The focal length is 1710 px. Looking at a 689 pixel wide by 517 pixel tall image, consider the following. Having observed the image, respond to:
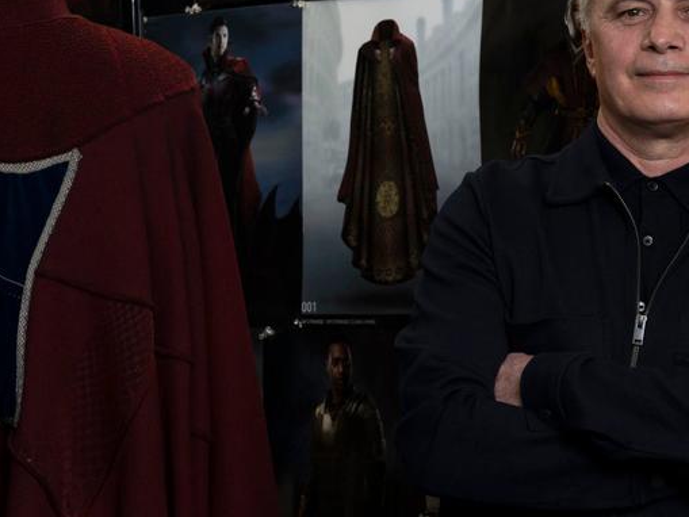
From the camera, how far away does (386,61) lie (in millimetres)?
2906

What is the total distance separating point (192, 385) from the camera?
2288 mm

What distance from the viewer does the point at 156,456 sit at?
224cm

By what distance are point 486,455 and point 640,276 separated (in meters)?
0.31

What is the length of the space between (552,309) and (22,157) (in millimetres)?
723

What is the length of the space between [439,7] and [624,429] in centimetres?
118

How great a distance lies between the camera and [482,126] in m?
2.80

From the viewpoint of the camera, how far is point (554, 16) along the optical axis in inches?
107

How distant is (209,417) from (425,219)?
2.31 feet

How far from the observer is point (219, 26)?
307 centimetres

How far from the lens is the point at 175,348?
2.27 meters

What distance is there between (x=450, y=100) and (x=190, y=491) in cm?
89

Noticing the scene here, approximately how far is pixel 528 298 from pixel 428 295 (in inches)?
4.7

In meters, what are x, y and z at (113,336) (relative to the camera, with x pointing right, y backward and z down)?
(-0.30, -2.24, 0.10)

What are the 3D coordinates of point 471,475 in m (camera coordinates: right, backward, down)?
(0.14, -1.91, 0.24)

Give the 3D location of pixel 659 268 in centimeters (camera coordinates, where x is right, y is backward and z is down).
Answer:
(38, -204, 1)

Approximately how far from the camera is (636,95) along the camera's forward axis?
207 cm

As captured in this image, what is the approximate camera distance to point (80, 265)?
2.23 meters
